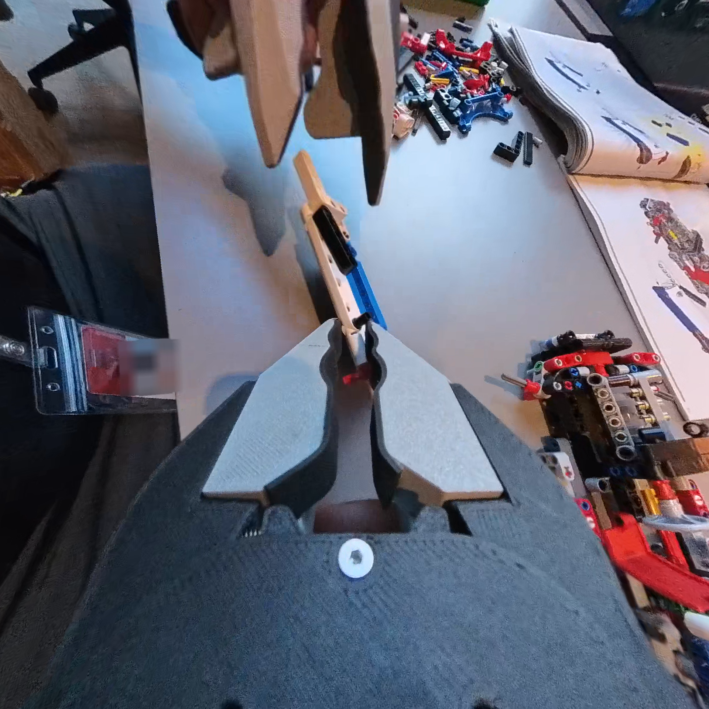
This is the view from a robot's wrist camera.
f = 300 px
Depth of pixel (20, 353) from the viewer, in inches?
6.0 inches

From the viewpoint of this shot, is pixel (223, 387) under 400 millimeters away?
Yes

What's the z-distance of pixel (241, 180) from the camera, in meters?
0.219 meters

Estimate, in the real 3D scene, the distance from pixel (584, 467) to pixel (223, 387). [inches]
8.6 inches

